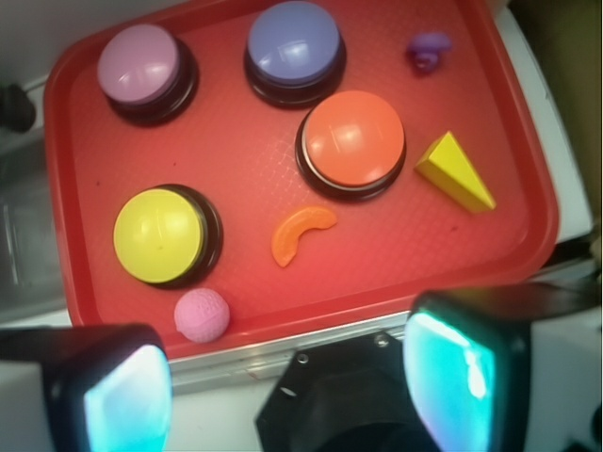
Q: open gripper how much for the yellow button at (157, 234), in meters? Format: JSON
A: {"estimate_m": 0.070}
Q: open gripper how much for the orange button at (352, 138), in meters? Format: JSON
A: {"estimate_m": 0.072}
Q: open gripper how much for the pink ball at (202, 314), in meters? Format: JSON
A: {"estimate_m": 0.040}
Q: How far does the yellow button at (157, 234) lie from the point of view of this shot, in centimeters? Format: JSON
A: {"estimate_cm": 22.6}
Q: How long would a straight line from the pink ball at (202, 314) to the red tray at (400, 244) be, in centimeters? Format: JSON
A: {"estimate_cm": 16.3}
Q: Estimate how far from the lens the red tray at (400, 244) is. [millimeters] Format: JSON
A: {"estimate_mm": 249}
